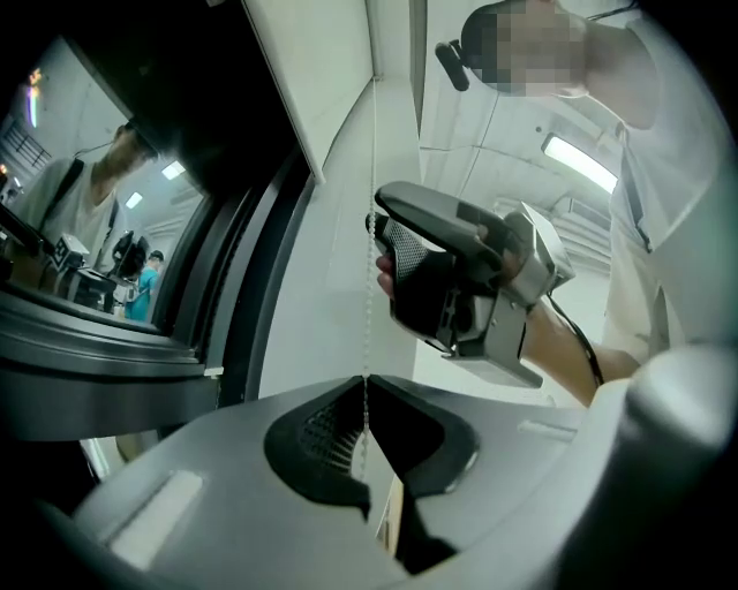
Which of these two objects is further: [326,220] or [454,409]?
[326,220]

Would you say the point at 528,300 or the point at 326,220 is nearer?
the point at 528,300

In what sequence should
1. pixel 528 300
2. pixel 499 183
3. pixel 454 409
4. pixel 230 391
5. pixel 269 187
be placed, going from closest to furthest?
pixel 454 409
pixel 528 300
pixel 230 391
pixel 269 187
pixel 499 183

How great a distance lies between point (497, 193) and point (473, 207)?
7.620 ft

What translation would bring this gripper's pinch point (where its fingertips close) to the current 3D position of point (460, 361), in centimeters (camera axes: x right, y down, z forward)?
(6.9, 0.2, 1.8)

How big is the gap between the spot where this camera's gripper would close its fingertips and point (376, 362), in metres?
0.123

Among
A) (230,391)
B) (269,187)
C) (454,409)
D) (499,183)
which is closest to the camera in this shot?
(454,409)

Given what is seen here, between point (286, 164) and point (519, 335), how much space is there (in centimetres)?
42.8

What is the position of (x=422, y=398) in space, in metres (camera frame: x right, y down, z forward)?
(0.027, 0.051, 0.074)

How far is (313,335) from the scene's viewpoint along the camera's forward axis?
0.250 m

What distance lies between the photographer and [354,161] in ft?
1.176

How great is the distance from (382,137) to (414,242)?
1.427 feet

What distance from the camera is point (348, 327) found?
0.247 metres

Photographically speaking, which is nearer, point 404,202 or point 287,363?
point 404,202

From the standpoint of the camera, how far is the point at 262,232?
0.907 feet

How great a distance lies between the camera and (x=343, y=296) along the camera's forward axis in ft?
0.862

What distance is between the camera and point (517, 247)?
0.345ft

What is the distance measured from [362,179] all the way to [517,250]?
0.337 meters

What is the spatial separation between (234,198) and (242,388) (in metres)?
0.315

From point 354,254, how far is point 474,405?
25.8 centimetres

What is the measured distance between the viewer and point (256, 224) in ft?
0.802

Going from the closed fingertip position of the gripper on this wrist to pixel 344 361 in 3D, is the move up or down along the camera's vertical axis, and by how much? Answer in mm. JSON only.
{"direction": "down", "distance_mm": 42}

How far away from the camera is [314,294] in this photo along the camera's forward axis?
0.270 metres

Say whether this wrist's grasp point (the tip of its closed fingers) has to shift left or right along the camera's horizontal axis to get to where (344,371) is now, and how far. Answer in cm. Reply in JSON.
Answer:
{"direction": "left", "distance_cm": 3.9}

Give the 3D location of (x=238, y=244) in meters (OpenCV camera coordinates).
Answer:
(-0.191, -0.073, 0.221)

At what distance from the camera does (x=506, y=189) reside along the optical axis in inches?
58.07

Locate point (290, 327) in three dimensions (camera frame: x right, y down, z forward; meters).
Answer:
(-0.120, 0.054, 0.258)
